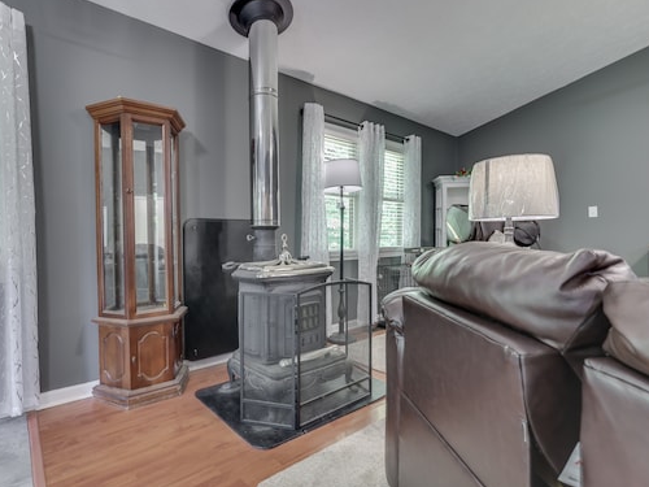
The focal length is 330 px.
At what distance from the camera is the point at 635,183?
379 centimetres

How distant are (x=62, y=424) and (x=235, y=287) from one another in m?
1.39

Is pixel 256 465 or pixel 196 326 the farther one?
pixel 196 326

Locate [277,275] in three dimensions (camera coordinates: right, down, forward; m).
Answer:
(-0.30, 0.19, 1.93)

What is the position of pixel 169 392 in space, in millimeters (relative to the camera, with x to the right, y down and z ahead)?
(-1018, 968, 2041)

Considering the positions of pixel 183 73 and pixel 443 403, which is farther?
pixel 183 73

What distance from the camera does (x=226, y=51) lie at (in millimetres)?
2643

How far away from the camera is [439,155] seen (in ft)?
16.3

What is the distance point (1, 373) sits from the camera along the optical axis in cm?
166

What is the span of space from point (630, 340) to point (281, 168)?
9.49 feet

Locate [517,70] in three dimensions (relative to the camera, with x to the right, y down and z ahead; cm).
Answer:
(204, -186, 373)

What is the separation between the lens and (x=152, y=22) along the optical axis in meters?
2.25

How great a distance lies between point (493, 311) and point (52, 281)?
2.40 metres

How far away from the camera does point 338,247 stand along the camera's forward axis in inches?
143

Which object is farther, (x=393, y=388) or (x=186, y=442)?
(x=186, y=442)

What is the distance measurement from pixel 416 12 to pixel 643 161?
2970 millimetres

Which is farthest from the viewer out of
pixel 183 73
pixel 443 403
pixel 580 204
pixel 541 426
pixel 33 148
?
pixel 580 204

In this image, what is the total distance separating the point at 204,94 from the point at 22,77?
116 cm

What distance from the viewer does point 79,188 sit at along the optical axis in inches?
78.7

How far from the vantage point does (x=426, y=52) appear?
3109mm

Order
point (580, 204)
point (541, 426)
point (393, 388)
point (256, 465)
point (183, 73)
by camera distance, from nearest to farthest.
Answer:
point (541, 426) < point (393, 388) < point (256, 465) < point (183, 73) < point (580, 204)

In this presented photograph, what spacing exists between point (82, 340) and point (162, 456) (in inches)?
41.2

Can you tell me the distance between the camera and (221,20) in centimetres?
232
